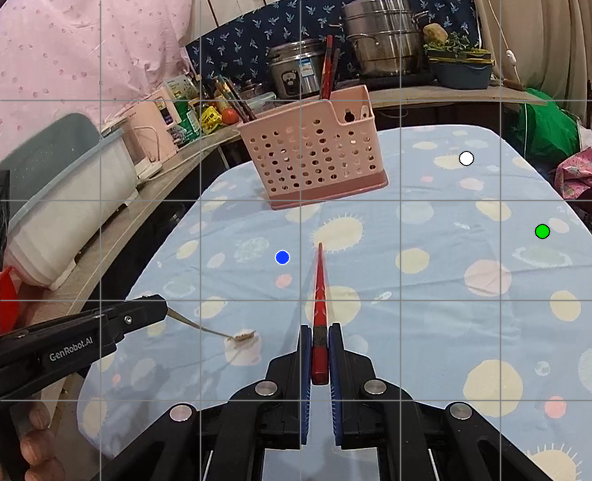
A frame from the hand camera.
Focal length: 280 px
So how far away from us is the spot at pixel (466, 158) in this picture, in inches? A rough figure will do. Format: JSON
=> {"answer_in": 15}
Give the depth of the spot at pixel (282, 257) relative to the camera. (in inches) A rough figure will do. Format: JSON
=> {"answer_in": 13}
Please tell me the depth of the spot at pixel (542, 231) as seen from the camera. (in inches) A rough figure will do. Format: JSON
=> {"answer_in": 9}
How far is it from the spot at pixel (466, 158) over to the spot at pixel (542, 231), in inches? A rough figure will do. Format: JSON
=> {"answer_in": 8}
